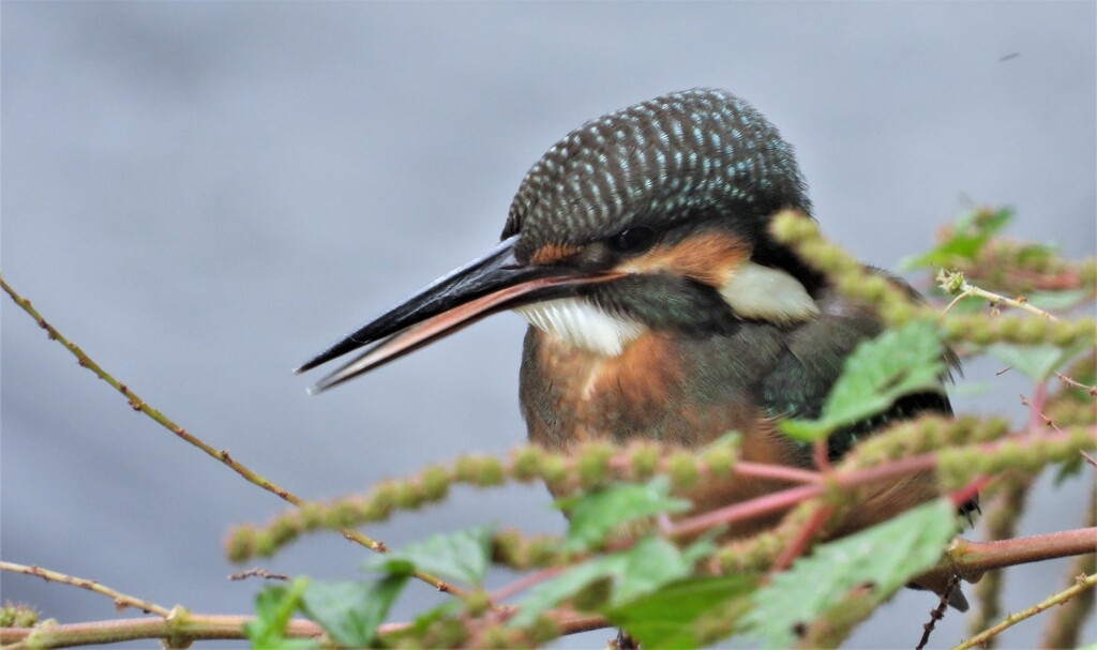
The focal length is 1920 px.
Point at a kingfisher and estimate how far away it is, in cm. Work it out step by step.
Location: (658, 296)
Edges: (494, 246), (949, 406)
Size in pixels = √((949 - 494)² + (406 - 246)²) = 482 px
Physical size ≈ 6.3 cm
Distance from the camera = focal length × physical size / size in pixels = 1920 × 6.3 / 482 = 25.1 cm
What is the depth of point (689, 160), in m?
0.247
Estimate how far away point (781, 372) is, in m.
0.253
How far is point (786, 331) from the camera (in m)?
0.257
